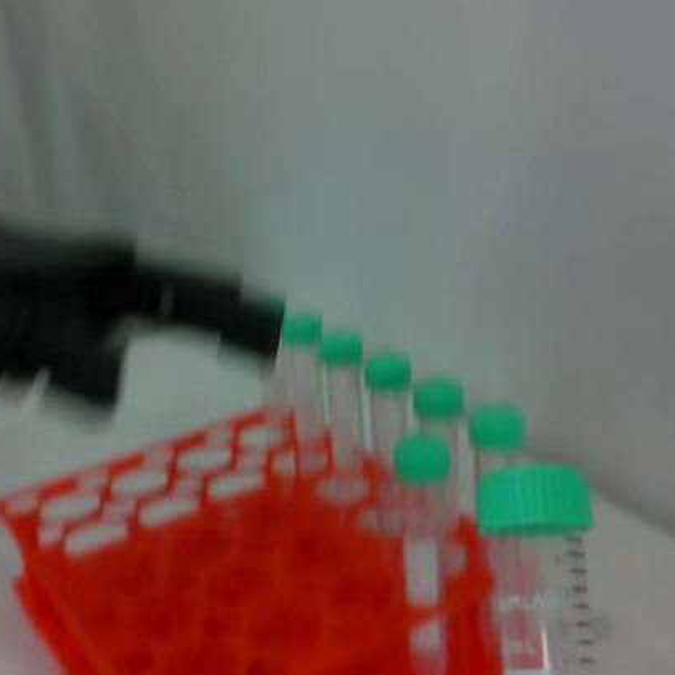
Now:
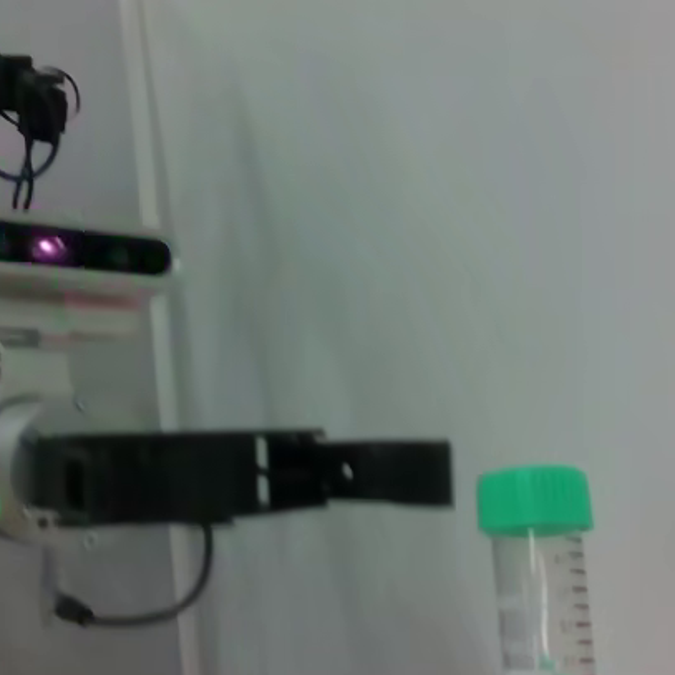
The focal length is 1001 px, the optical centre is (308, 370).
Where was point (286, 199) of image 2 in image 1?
out of view
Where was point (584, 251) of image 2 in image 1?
out of view
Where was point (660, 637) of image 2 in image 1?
[399, 273]
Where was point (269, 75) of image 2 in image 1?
out of view
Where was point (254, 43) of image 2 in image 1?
out of view
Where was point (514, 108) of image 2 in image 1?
out of view
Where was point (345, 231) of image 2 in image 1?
out of view
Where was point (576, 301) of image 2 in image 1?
out of view
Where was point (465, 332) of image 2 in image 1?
out of view
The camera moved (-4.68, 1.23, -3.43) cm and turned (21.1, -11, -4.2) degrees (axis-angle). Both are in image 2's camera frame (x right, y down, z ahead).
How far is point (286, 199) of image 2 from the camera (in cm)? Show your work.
Same point in image 1: out of view, so can't triangulate
Estimated depth ~ 118.3 cm
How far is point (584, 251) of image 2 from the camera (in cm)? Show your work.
Same point in image 1: out of view, so can't triangulate
Estimated depth ~ 70.7 cm
